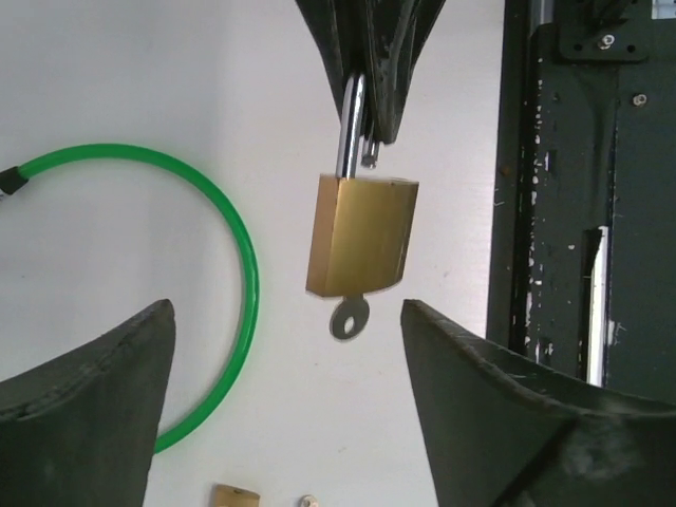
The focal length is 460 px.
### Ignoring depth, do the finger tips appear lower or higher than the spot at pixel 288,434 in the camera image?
higher

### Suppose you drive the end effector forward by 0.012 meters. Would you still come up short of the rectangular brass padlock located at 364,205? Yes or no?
yes

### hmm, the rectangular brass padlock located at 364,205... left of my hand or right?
right

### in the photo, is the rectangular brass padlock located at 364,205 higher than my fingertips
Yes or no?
yes

